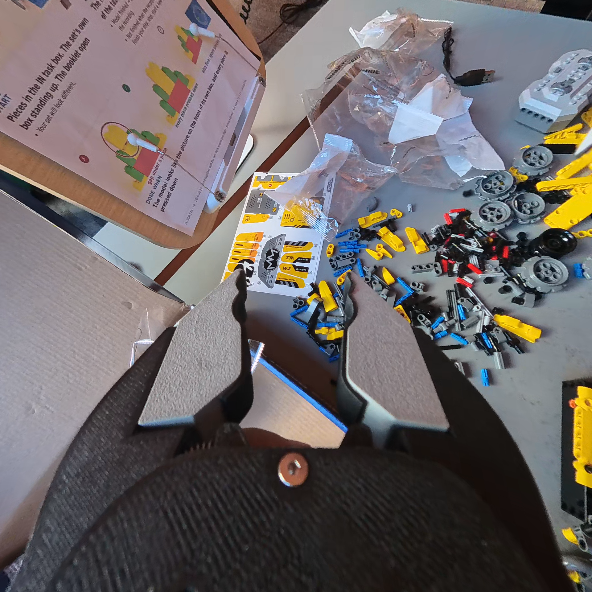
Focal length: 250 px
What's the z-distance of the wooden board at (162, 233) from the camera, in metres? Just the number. 0.257
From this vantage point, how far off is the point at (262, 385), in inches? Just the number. 11.1
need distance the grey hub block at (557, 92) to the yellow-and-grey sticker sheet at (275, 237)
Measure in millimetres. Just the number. 369
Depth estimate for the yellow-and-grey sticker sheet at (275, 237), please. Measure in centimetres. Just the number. 34.5
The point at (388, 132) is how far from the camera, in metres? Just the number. 0.307
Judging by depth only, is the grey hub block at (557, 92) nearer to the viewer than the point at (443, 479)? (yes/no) No.
